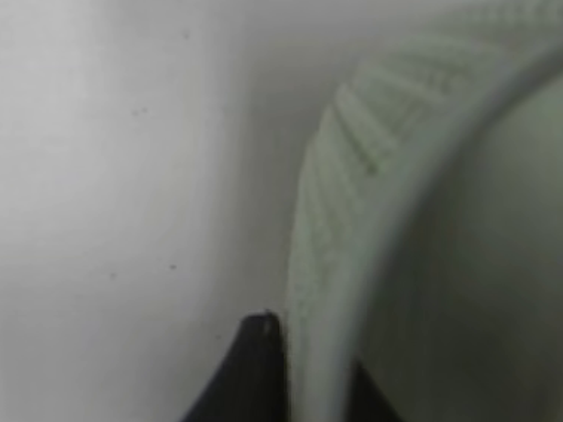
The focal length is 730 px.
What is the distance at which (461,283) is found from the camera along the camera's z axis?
0.155 m

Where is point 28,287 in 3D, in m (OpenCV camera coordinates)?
(-0.053, 0.016, 0.154)

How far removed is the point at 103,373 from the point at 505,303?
88mm

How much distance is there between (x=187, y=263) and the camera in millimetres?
156

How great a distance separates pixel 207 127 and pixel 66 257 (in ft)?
0.133

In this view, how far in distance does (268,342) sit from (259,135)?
0.182 feet

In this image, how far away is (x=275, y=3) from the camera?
5.61 inches

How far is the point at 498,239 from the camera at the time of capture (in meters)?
0.153

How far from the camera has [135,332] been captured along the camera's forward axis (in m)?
0.159

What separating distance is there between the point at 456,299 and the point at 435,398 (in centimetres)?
2.3

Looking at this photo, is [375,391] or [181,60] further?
[181,60]

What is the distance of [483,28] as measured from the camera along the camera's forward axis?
14.7 cm

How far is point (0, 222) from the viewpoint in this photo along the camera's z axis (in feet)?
0.492

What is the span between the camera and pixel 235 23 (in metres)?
0.143

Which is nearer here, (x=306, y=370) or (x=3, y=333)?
(x=306, y=370)

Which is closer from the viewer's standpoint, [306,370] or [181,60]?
[306,370]

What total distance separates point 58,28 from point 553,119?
0.325ft

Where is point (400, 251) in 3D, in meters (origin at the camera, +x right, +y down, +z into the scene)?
(0.024, 0.008, 0.150)

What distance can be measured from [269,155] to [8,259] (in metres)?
0.058

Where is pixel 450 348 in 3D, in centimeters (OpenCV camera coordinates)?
(3.6, 2.9, 15.9)

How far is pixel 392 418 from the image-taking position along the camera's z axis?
3.46 inches
